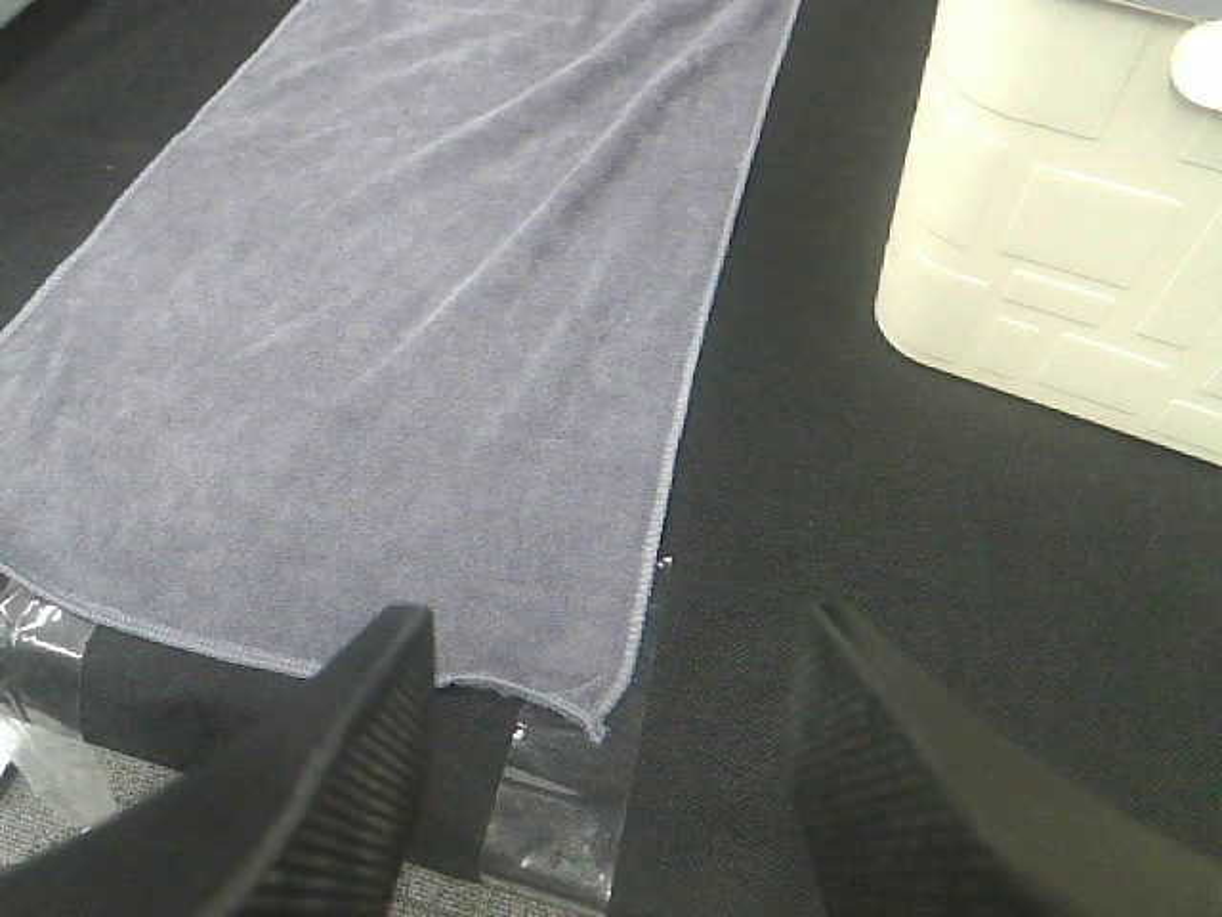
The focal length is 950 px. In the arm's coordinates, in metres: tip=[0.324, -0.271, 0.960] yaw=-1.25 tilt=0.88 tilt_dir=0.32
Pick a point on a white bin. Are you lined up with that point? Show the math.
White bin: pixel (1054, 266)
Spot straight below the gripper: (596, 864)
Offset right in the image ≈ 0.172 m
Offset up in the image ≈ 0.197 m
Image right, in the arm's axes = (cos(yaw), sin(yaw)) = (cos(-1.25), sin(-1.25)) = (0.315, -0.949)
Image up, in the arm's axes = (-sin(yaw), cos(yaw)) = (0.949, 0.315)
Move = offset right × image right + offset up × image up = 0.172 × (0.315, -0.949) + 0.197 × (0.949, 0.315) = (0.241, -0.101) m
Target = tip + move = (0.324, -0.271) + (0.241, -0.101) = (0.565, -0.372) m
Length of the move = √(0.241² + (-0.101)²) = 0.261 m
Lined up (within 0.02 m)? 0.261 ≥ 0.02, so no
